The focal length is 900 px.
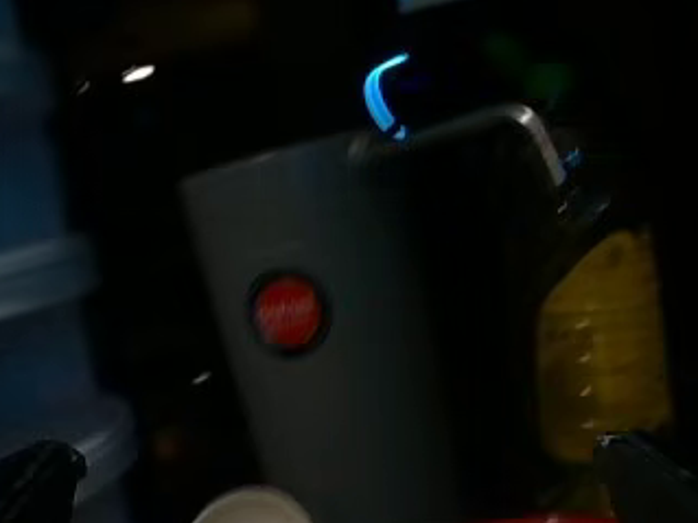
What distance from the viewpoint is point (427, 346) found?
49.8 centimetres

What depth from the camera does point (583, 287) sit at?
543mm

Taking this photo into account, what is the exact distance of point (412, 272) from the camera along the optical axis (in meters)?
0.490

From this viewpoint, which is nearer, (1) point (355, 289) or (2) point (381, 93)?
(1) point (355, 289)

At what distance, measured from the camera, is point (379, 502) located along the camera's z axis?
1.567 ft

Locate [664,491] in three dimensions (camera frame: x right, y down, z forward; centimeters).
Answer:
(3.2, 2.3, 9.3)

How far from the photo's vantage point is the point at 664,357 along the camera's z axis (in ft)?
1.781

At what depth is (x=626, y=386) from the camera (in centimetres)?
54.4

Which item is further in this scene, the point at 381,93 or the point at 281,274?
the point at 381,93

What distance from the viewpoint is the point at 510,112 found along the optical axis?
39.9 cm

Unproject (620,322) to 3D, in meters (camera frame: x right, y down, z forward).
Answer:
(0.157, 0.036, 0.542)

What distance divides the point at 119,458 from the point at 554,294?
0.887 feet

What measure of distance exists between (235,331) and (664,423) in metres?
0.262

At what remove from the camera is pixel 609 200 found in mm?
533

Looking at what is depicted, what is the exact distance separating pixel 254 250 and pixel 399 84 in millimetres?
174

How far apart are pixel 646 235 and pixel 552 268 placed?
5.6 centimetres

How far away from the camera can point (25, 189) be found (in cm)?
53.2

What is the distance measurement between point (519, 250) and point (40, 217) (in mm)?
287

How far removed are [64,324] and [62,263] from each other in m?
0.109

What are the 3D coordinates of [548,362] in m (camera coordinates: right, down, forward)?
(0.119, 0.061, 0.552)
